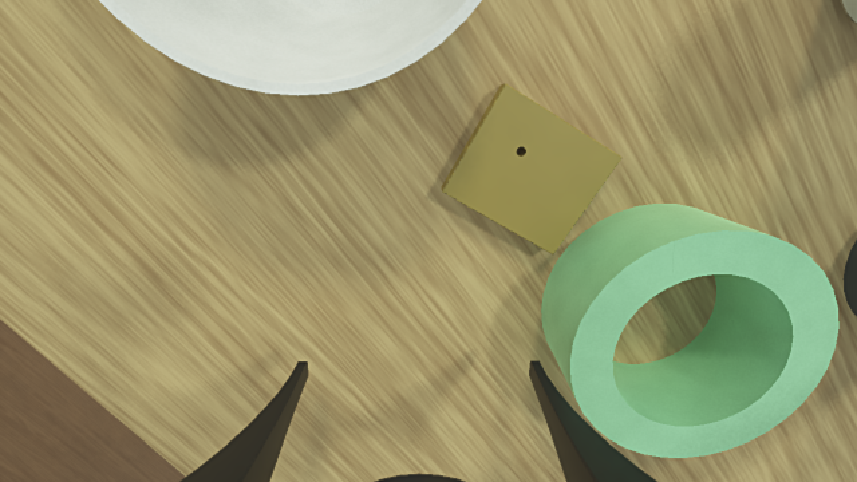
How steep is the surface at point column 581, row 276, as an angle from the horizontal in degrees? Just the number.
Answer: 90
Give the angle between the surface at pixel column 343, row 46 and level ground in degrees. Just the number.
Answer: 62
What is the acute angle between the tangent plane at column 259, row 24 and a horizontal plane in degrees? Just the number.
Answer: 62
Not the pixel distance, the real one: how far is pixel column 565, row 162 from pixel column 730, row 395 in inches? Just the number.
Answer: 5
